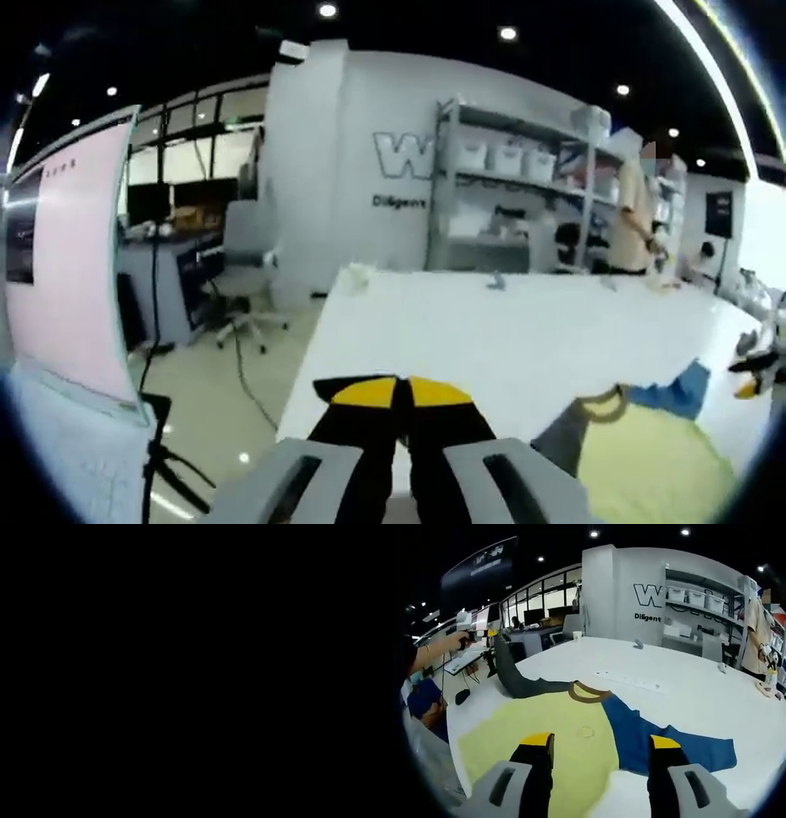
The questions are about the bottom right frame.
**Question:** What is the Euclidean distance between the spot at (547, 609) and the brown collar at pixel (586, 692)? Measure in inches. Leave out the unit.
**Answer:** 171.3

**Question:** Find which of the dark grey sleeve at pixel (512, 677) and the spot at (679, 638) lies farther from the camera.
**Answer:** spot at (679, 638)

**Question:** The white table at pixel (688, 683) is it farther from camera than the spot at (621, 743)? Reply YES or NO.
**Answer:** YES

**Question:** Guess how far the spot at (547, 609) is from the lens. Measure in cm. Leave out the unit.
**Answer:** 367.3

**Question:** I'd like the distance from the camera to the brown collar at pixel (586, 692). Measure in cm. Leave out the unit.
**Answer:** 38.6

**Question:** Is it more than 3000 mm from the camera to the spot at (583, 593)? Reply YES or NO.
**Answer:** NO

